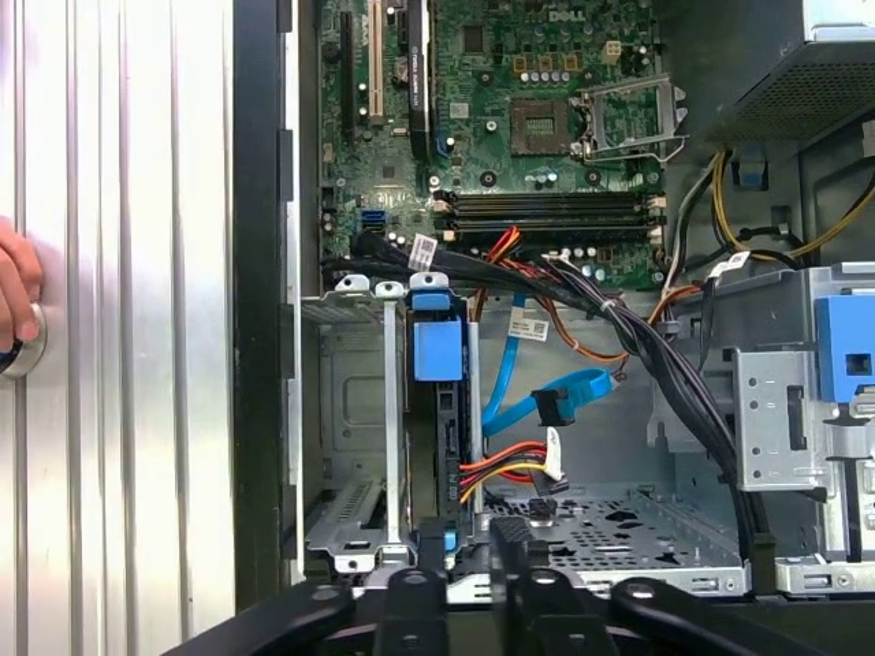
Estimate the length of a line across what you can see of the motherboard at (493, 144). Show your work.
True size: about 24.2 cm
Edges: (321, 144), (669, 144)
Apparent size = 669 - 321 = 348 px
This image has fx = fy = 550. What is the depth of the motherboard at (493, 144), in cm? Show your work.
Depth = focal length * true size / apparent size = 550 * 24.2 / 348 = 38.2 cm
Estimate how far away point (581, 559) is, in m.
0.274
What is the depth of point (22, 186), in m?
0.406
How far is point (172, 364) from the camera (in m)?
0.400
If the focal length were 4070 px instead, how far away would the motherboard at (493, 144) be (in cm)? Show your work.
Depth = focal length * true size / apparent size = 4070 * 24.2 / 348 = 283.0 cm
